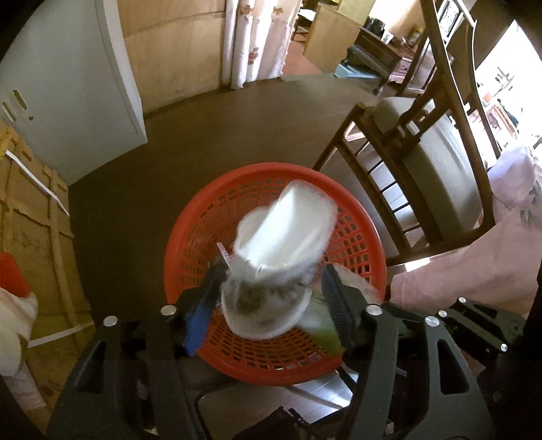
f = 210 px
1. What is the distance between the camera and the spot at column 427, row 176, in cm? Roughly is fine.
41 cm or so.
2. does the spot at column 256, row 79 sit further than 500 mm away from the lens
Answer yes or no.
Yes.
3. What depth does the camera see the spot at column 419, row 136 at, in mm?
370 mm.
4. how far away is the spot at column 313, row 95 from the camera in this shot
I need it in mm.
Roughly 1222 mm from the viewpoint.
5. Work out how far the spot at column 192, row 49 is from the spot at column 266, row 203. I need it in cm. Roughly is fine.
Roughly 112 cm.
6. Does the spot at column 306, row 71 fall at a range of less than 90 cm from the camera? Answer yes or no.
No.
